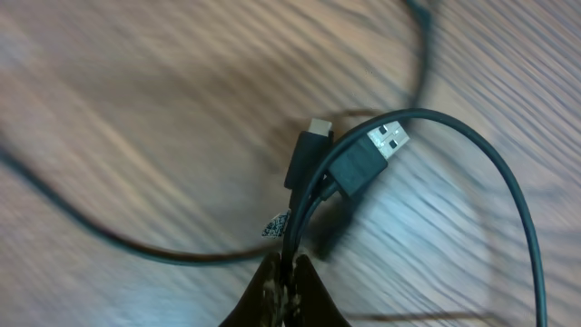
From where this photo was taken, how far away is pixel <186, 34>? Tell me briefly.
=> The camera is 0.14m from pixel <186, 34>.
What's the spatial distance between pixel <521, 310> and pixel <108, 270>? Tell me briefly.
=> The distance is about 0.20m.
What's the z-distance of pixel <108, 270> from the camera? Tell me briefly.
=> Approximately 0.14m.
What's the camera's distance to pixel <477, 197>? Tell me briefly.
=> I'd say 0.14m.
